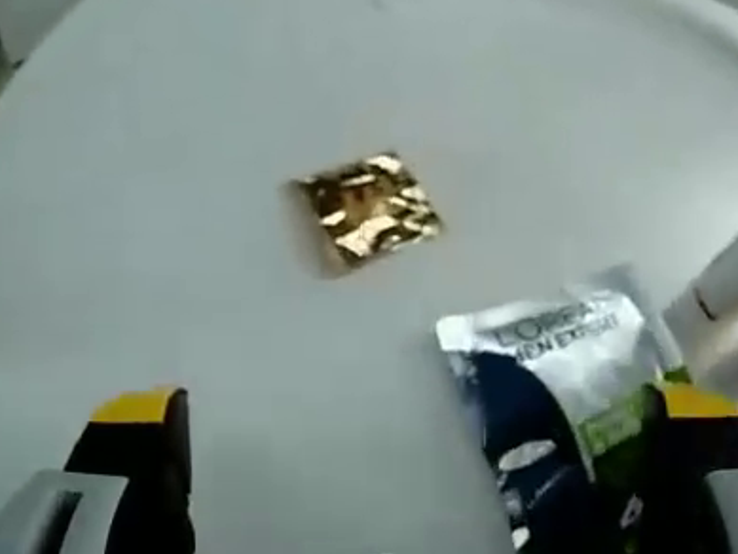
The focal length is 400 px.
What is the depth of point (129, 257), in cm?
17.1
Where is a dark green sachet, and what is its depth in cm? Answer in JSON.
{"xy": [562, 448], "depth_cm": 13.4}
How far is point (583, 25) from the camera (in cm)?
41.0
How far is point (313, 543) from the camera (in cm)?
10.8
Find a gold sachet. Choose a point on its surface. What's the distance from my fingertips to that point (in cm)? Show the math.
Where the fingertips would meet: pixel (393, 375), depth ≈ 12.4 cm
Gold sachet: pixel (367, 209), depth ≈ 20.4 cm
Ahead = object depth − fingertip depth = 20.4 − 12.4 = 8.0 cm
Right of the fingertips ≈ -1.5 cm
Down from the fingertips ≈ -5.6 cm
Distance = √(ahead² + right² + down²) = √(8.0² + (-1.5)² + (-5.6)²) = 9.9 cm
